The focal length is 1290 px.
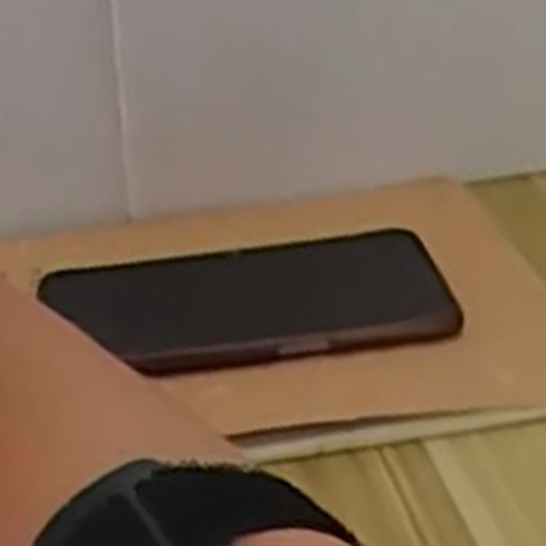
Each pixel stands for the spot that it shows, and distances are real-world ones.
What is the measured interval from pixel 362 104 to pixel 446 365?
17.0cm

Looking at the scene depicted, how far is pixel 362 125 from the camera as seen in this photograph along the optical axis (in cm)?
63.8

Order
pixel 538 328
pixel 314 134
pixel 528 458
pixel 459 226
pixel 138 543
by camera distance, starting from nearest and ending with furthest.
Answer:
pixel 138 543 < pixel 528 458 < pixel 538 328 < pixel 459 226 < pixel 314 134

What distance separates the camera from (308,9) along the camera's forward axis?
1.880 ft

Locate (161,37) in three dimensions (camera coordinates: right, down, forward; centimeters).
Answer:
(-5.5, -11.7, 63.7)

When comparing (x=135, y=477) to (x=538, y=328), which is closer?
(x=135, y=477)

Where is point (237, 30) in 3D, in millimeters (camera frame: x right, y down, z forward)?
(-17, -113, 604)

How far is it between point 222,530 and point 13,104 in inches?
17.71

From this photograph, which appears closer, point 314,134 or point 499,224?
point 499,224

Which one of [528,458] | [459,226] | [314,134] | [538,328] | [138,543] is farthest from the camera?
[314,134]

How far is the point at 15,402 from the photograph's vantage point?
0.956ft

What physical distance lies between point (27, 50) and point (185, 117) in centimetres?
10.2

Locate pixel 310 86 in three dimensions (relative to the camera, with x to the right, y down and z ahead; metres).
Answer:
(0.017, -0.089, 0.625)

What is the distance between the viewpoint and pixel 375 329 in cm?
50.5

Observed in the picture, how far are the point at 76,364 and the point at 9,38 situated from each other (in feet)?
1.184

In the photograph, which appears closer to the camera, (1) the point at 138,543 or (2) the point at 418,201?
(1) the point at 138,543

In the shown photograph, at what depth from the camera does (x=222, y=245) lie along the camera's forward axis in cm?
55.5

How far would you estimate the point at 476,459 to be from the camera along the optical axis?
0.460m

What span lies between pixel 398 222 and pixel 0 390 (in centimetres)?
30.8

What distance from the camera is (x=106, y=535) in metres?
0.238

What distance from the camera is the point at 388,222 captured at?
57.4 cm

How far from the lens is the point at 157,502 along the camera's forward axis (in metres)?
0.241

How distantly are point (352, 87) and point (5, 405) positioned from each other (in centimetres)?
35.7
